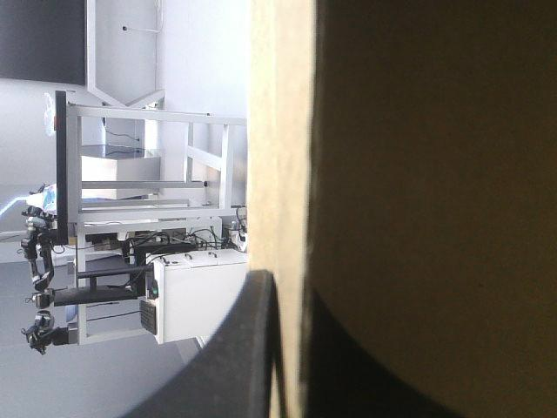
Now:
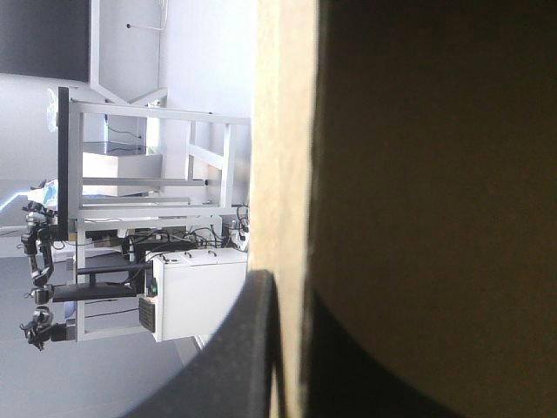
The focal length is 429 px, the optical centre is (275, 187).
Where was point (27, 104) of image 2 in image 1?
[24, 109]
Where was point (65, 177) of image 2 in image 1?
[64, 181]
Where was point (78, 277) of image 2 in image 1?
[79, 280]
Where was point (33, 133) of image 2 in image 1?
[31, 137]
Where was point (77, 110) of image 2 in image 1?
[75, 113]
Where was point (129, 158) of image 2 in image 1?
[128, 160]
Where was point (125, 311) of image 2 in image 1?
[127, 313]
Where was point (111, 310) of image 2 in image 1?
[113, 313]
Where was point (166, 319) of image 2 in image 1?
[168, 320]
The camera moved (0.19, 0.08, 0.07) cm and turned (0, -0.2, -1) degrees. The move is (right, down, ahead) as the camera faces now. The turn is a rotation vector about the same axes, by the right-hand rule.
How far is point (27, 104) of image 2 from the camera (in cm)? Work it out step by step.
Same point in image 1: (24, 109)
Lens distortion: small
Without the rotation = (24, 109) rotated by (0, 0.2, 1) degrees = (27, 105)
Parallax in y = 105 - 104 = 1 px, too small to triangulate
Depth by eye ≈ 342.8 cm
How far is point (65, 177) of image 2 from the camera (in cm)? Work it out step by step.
Same point in image 1: (64, 181)
Lens distortion: small
Without the rotation = (64, 181) rotated by (0, 0.2, 1) degrees = (66, 177)
Parallax in x = 66 - 65 = 1 px, too small to triangulate
Depth by eye ≈ 212.5 cm
